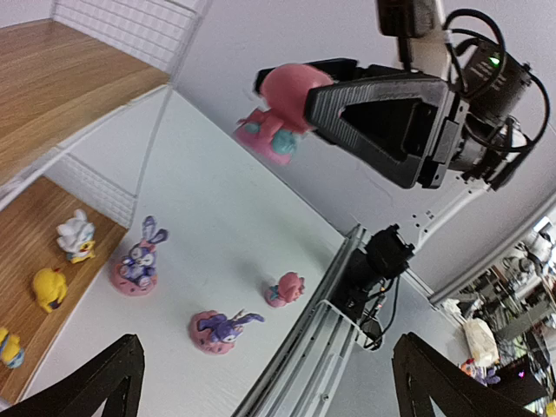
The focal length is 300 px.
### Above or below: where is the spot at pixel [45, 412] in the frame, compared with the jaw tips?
The spot at pixel [45, 412] appears below the jaw tips in the frame.

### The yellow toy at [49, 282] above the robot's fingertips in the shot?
Yes.

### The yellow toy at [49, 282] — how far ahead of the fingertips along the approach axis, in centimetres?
Roughly 12.0 centimetres.

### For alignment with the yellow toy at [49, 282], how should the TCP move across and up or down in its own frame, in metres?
In the tool frame, pointing the fingers straight at the yellow toy at [49, 282] calls for a shift of 0.228 metres left and 0.089 metres down.

